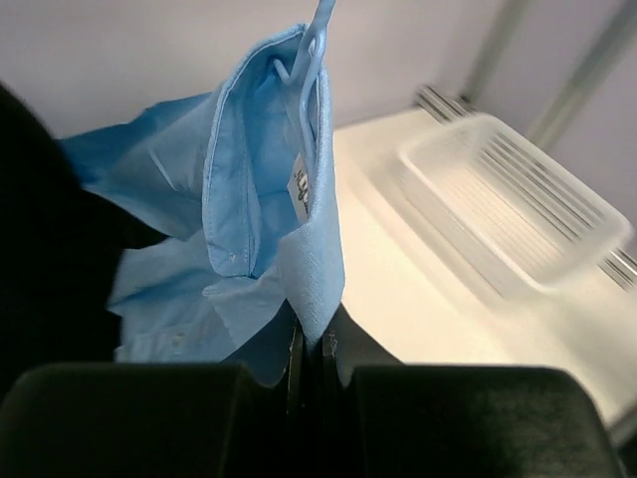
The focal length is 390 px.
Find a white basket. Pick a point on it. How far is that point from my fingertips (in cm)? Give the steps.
Where the fingertips would meet: pixel (315, 293), depth ≈ 14.9 cm
White basket: pixel (528, 224), depth ≈ 75.1 cm
Ahead = object depth − fingertip depth = 75.1 − 14.9 = 60.2 cm
Right of the fingertips ≈ 40.7 cm
Down from the fingertips ≈ -5.4 cm
Straight-line distance = √(ahead² + right² + down²) = √(60.2² + 40.7² + (-5.4)²) = 72.9 cm
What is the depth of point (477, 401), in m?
0.032
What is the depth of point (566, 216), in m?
0.717
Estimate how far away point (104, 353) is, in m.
0.476
